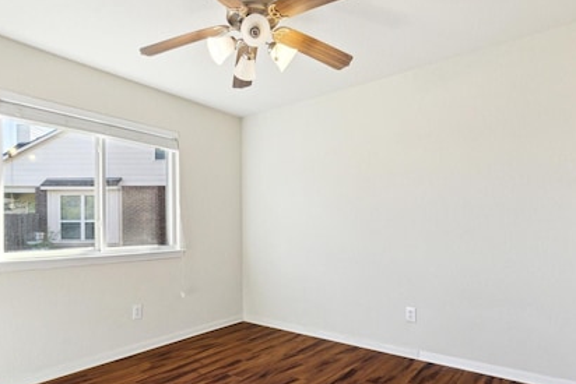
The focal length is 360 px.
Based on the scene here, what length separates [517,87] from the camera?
9.34 feet

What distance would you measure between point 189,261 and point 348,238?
166 centimetres

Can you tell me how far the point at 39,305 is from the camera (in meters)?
2.49

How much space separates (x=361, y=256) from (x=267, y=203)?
128 centimetres

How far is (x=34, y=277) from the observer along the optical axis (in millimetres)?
2486

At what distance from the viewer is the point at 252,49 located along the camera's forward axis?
222 cm

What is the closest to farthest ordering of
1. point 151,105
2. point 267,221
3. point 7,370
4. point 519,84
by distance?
point 7,370 < point 519,84 < point 151,105 < point 267,221

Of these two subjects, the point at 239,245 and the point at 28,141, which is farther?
the point at 239,245

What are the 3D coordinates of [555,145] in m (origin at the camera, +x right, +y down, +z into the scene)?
(1.82, -0.29, 2.68)

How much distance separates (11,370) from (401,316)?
309cm

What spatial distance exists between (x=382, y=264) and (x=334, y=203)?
76 centimetres

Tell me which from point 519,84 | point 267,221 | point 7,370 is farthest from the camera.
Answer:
point 267,221

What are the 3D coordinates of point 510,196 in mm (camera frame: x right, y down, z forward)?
(1618, 51, 2803)

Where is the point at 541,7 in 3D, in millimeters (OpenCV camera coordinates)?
(1537, -1110, 2478)

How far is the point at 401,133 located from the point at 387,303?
5.01 feet

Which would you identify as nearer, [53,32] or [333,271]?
[53,32]

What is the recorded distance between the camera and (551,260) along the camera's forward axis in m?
2.62

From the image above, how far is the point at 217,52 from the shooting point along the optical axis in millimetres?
2161

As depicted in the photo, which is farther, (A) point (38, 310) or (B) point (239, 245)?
(B) point (239, 245)

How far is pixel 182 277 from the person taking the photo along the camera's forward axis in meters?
3.59

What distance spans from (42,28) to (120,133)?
99 centimetres

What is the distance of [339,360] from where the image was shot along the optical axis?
299cm

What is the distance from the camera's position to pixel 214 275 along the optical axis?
12.9ft
